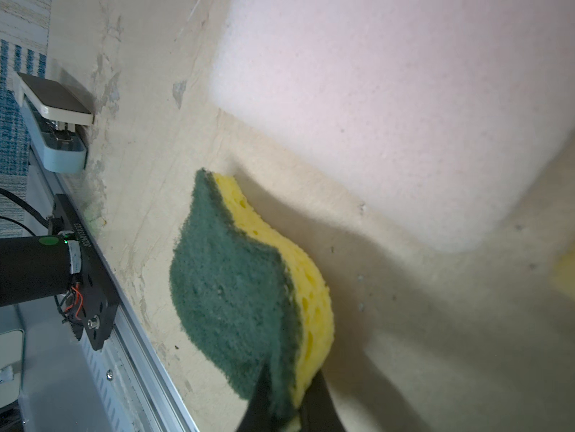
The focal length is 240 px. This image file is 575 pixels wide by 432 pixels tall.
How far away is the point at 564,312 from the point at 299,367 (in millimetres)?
74

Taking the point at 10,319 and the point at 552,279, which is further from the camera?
the point at 10,319

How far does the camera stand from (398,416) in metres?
0.09

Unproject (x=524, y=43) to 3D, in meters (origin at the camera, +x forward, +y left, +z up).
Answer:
(0.050, -0.050, 0.034)

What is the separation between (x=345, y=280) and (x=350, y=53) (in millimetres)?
76

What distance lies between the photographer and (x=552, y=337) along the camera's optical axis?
0.218 feet

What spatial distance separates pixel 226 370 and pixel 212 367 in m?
0.06

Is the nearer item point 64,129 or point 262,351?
point 262,351

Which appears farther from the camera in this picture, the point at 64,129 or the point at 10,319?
the point at 10,319

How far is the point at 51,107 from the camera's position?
0.23m

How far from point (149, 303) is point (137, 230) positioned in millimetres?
58

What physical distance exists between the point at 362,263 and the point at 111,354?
27.6 cm

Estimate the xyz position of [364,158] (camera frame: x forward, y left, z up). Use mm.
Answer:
(70, -22, 16)

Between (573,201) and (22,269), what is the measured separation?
37.9 centimetres

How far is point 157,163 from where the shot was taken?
0.19 meters

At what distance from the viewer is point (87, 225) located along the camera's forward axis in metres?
0.28

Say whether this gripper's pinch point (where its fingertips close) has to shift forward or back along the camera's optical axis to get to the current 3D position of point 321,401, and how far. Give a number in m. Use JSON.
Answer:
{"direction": "back", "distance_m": 0.032}

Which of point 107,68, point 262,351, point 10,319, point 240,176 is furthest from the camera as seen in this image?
point 10,319

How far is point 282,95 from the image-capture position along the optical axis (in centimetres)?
8.5

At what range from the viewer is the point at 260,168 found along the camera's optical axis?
0.12 meters

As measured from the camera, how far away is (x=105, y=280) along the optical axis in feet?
0.81

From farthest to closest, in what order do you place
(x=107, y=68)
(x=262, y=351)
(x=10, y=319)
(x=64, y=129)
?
(x=10, y=319) → (x=64, y=129) → (x=107, y=68) → (x=262, y=351)

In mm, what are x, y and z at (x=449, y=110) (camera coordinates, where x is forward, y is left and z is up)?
(58, -39, 24)

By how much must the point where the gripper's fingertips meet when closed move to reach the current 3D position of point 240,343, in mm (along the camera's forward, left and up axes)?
(3, 21, 2)

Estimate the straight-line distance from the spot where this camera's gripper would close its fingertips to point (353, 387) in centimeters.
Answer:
3.1

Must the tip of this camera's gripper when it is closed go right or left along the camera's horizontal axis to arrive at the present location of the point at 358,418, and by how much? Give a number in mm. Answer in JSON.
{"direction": "right", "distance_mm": 28}

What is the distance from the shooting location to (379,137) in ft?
0.22
